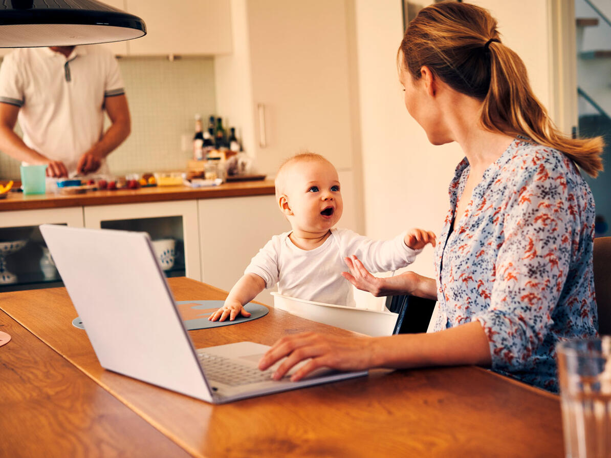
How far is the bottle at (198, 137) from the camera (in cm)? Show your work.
Opposite edges: (198, 114), (198, 160)
Real size ≈ 33.9 cm
Size in pixels = 160 − 114 = 46 px
Focal length ≈ 660 px
Depth = focal length × real size / size in pixels = 660 × 33.9 / 46 = 486.4 cm
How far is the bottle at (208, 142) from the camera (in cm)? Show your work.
Opposite edges: (213, 128), (204, 157)
Real size ≈ 22.7 cm
Size in pixels = √((213 − 204)² + (157 − 128)²) = 30 px
Depth = focal length × real size / size in pixels = 660 × 22.7 / 30 = 499.4 cm
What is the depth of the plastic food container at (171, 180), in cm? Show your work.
Opposite edges: (155, 179), (184, 178)
Real size ≈ 15.0 cm
Size in pixels = √((184 − 155)² + (179 − 178)²) = 29 px
Depth = focal length × real size / size in pixels = 660 × 15.0 / 29 = 341.4 cm
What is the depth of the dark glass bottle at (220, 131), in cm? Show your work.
Opposite edges: (219, 117), (221, 147)
Real size ≈ 22.7 cm
Size in pixels = √((221 − 219)² + (147 − 117)²) = 30 px
Depth = focal length × real size / size in pixels = 660 × 22.7 / 30 = 499.4 cm
